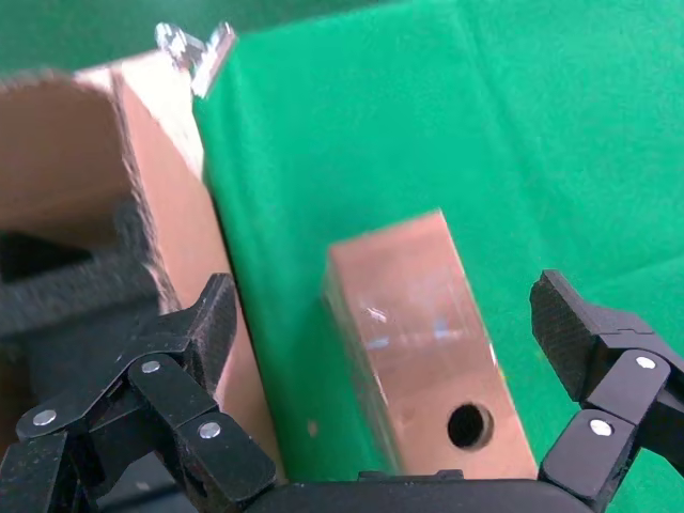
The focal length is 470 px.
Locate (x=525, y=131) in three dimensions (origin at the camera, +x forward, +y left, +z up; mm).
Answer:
(435, -173, 118)

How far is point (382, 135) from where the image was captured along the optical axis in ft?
1.393

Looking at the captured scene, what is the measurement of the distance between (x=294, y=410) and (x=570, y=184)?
1.083ft

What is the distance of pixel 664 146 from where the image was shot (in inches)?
17.46

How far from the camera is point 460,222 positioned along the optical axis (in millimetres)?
426

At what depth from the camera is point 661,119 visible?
445mm

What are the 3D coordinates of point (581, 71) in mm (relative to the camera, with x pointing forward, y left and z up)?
(442, -232, 179)

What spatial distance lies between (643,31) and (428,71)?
22.5 centimetres

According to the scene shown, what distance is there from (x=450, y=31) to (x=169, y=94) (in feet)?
0.862

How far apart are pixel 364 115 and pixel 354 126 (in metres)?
0.014

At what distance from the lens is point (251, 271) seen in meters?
0.409

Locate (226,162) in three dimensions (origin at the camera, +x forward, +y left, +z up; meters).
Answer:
(0.412, 0.101, 0.082)

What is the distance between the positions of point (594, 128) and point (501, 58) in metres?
0.112

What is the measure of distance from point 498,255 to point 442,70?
0.594 feet

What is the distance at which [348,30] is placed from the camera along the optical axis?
1.402ft

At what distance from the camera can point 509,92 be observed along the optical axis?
1.430 ft

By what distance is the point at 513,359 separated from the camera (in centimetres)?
42.1

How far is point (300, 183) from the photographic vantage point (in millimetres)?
416
